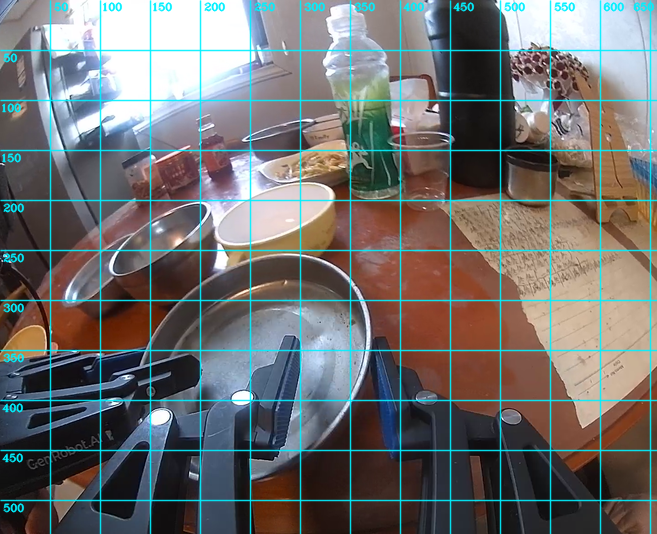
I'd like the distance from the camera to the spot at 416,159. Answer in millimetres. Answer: 240 millimeters from the camera.
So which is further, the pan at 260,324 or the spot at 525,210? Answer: The spot at 525,210 lies farther out.
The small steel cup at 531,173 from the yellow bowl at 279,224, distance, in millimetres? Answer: It comes to 270 millimeters.
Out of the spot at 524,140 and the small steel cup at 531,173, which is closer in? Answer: The small steel cup at 531,173 is nearer.
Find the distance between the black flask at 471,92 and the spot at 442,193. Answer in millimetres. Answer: Best guess: 126 millimeters.
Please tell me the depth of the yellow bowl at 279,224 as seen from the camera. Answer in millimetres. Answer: It's 284 millimeters away.
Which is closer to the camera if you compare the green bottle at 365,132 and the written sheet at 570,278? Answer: The written sheet is closer to the camera.
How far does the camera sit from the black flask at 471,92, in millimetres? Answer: Roughly 236 millimeters.
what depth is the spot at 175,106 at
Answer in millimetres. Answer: Approximately 1164 millimeters.
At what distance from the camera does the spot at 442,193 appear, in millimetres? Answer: Close to 268 millimeters.
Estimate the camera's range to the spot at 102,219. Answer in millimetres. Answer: Estimated at 923 millimeters.
